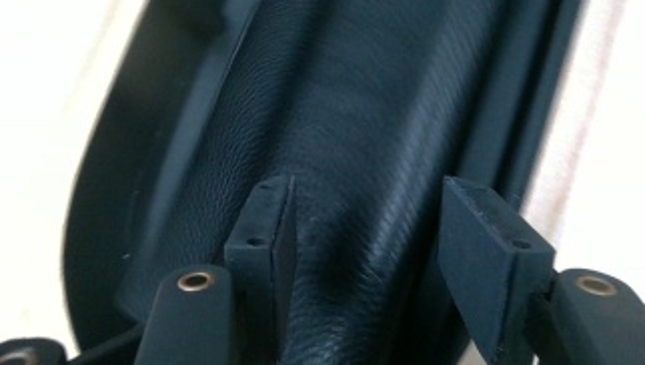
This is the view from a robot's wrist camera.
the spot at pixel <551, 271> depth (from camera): 7.1 centimeters
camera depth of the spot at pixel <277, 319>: 7.7 centimeters
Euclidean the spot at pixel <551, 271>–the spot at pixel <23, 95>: 27.9 centimeters
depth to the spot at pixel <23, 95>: 24.6 centimeters
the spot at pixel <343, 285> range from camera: 12.8 centimeters
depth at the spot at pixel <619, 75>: 13.4 centimeters
